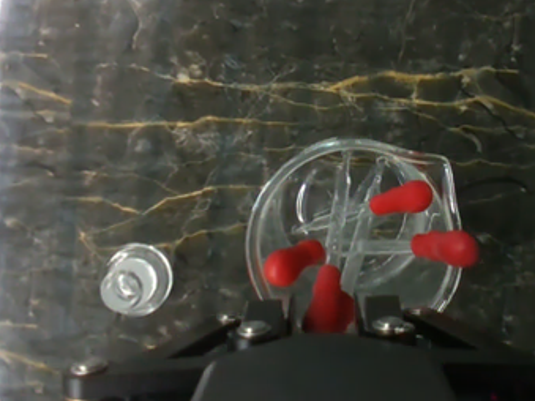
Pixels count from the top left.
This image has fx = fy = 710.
Is the loose cap located at (134, 280) less than 0.5 inches in width? Answer yes or no. no
camera fixed. does the loose cap located at (134, 280) move left or right to get centred horizontally? right
